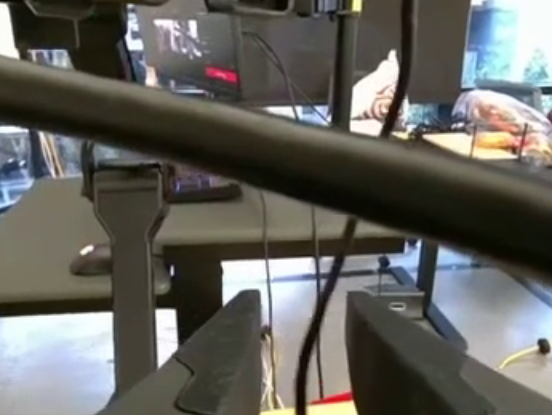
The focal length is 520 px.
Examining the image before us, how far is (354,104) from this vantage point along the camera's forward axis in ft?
9.58

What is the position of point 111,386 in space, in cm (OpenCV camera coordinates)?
(-61.8, 67.2, 188.8)

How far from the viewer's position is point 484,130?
2183 millimetres

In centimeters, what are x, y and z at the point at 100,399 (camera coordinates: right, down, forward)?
(-64.0, 69.7, 182.6)

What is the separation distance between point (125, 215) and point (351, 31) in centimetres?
83.9

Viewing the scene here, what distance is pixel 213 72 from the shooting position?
34.58 inches

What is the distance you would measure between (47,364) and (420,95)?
2607 millimetres

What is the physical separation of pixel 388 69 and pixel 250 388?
3181 mm

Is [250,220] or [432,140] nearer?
[250,220]

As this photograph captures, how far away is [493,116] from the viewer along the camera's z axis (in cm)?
221.6

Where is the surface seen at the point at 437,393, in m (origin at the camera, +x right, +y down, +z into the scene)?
(0.020, 0.023, 0.064)

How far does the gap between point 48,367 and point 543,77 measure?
3426 millimetres

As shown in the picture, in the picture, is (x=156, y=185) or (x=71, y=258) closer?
(x=156, y=185)

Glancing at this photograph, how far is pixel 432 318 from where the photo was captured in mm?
2396

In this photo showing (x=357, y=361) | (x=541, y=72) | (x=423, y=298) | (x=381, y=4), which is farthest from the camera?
(x=541, y=72)

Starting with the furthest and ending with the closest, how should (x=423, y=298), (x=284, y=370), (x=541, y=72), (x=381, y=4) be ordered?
(x=541, y=72) > (x=381, y=4) > (x=423, y=298) > (x=284, y=370)

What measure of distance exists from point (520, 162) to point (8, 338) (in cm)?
220.7

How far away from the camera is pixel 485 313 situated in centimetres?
249.1

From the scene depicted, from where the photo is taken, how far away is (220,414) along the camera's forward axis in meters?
0.06

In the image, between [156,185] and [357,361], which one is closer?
[357,361]

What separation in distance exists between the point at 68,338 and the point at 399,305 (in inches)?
59.79

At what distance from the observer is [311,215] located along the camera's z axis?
0.85 meters

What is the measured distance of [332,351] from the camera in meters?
2.22
